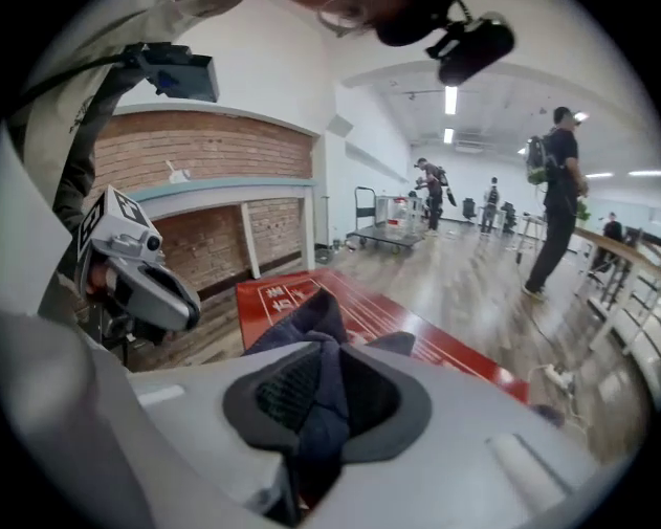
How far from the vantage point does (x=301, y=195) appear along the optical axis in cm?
70.7

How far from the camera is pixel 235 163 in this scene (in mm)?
1033

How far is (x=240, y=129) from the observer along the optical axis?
3.152ft

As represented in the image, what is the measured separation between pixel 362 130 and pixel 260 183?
280.3 cm

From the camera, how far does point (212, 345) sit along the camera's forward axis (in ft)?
2.248

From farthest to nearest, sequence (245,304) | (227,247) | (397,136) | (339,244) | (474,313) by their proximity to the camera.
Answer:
(397,136) → (339,244) → (227,247) → (474,313) → (245,304)

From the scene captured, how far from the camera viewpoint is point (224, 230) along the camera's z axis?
44.13 inches

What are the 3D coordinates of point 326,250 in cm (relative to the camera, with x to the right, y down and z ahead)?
(-5.3, -17.1, 197.4)

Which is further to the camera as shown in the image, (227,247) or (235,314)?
(227,247)

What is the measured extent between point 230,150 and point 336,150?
127.9cm

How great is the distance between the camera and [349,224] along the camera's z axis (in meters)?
2.626

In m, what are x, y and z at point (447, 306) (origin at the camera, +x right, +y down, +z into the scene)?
(0.825, 0.294, 0.943)

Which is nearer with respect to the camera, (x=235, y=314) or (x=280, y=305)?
(x=280, y=305)

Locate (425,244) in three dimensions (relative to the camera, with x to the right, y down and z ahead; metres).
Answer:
(1.540, -0.324, 2.320)

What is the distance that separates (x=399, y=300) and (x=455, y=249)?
6.000 feet

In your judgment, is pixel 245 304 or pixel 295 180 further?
pixel 295 180

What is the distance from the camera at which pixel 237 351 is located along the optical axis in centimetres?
67.5

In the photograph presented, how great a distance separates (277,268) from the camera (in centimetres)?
160.5

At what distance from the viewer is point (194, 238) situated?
3.075ft

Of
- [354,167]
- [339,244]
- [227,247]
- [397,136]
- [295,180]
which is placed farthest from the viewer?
[397,136]

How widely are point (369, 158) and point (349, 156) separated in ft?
2.480

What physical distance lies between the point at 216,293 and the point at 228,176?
3.125 feet

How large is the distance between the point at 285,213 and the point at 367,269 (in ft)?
3.364
